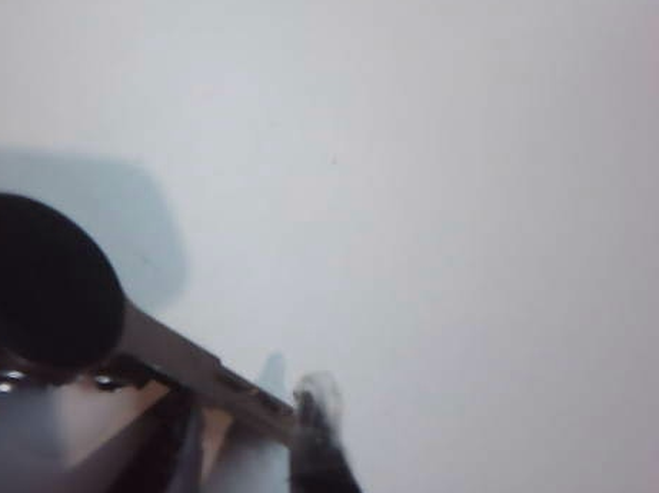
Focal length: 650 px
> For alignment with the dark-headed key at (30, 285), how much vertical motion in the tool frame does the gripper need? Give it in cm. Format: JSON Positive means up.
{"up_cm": 2}
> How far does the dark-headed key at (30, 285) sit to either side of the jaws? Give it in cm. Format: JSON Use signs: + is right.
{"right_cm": -3}
